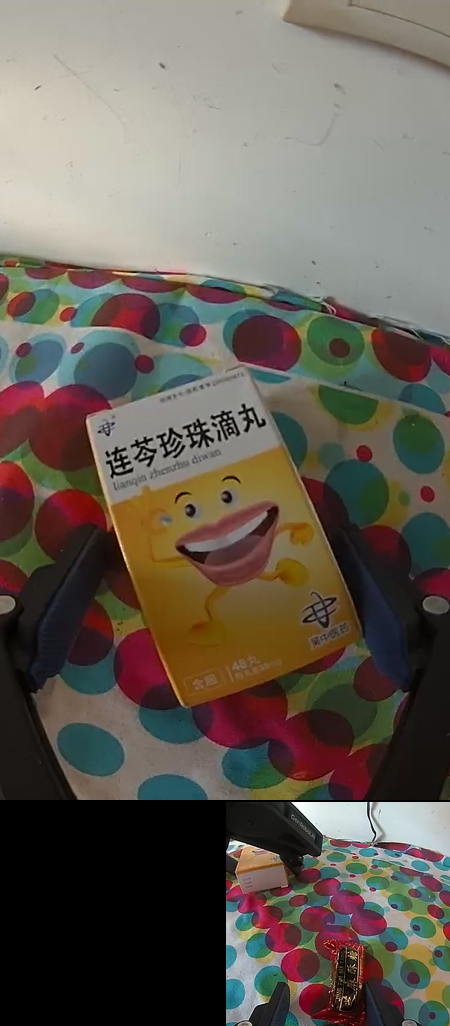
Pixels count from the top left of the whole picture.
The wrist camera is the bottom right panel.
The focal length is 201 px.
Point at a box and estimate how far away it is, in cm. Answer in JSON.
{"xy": [261, 873], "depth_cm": 18.3}
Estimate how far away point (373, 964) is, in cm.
13.8
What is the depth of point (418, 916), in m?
0.164
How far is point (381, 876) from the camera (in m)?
0.204
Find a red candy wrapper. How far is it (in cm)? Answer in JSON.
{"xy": [344, 984], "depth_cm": 10.9}
